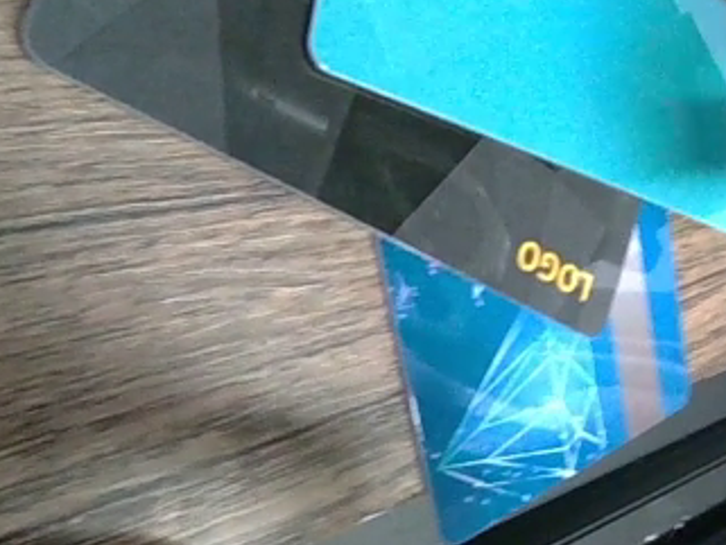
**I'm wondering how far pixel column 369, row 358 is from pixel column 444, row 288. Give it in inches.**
0.5 inches

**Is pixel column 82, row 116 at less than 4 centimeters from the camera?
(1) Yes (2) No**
(2)

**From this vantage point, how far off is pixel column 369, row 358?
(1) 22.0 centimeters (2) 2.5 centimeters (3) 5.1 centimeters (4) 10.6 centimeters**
(4)

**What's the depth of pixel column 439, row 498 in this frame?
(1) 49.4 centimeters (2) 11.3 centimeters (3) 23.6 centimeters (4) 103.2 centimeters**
(2)

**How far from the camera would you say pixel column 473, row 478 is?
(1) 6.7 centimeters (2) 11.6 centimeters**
(2)

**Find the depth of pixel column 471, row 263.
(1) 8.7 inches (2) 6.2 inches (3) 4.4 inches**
(3)

